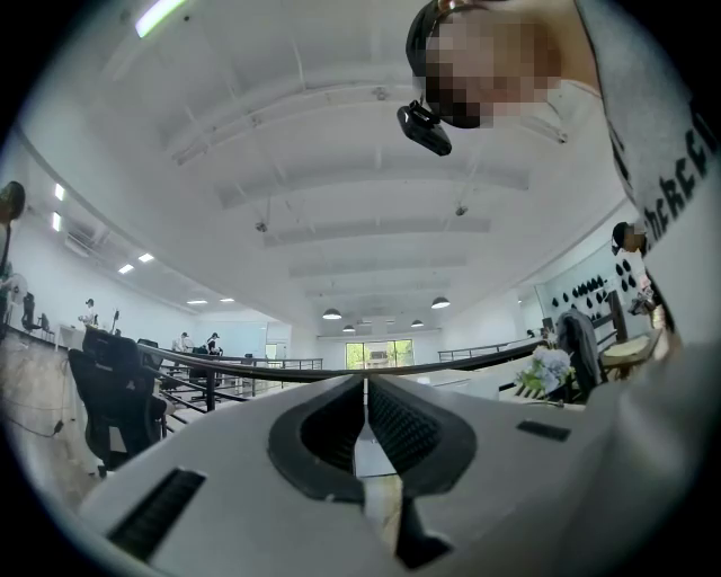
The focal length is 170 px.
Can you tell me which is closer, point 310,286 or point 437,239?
point 437,239

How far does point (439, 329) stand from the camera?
715.9cm

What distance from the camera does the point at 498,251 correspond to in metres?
3.55

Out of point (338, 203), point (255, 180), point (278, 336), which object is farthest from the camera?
point (278, 336)

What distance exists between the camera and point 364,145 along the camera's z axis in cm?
194.3

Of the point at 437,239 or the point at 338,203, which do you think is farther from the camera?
the point at 437,239

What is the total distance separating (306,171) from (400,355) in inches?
268.42

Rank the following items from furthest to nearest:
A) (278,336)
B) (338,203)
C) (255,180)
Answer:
(278,336) > (338,203) > (255,180)

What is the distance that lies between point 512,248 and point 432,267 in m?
2.23

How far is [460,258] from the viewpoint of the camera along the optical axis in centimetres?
477.0

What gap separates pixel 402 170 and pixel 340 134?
108.0cm

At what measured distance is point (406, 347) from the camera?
267.37 inches

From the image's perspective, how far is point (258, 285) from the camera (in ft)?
12.59

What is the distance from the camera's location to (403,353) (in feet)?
21.93

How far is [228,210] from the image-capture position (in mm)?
2589

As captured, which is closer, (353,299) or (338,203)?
(338,203)

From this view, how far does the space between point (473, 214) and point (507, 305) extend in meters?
2.65

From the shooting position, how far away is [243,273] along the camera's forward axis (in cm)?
335.9

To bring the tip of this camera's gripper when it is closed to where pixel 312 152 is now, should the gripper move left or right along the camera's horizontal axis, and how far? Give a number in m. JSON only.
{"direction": "left", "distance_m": 0.697}

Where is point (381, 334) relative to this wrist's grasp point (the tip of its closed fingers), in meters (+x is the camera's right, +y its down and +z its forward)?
(0.821, 1.889, 6.772)

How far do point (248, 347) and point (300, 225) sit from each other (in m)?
4.35

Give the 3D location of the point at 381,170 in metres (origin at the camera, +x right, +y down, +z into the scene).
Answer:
(0.311, -1.828, 2.337)

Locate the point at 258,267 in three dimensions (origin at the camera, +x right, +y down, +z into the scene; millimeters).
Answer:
(-2543, -493, 3813)

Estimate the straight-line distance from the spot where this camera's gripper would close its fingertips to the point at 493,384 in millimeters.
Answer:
486

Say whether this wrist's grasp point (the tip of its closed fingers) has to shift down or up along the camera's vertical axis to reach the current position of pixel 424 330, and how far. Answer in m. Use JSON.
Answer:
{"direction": "down", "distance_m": 1.849}

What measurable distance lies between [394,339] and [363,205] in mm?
5563

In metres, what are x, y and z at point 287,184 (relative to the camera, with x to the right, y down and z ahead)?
(-1.207, -1.699, 2.409)
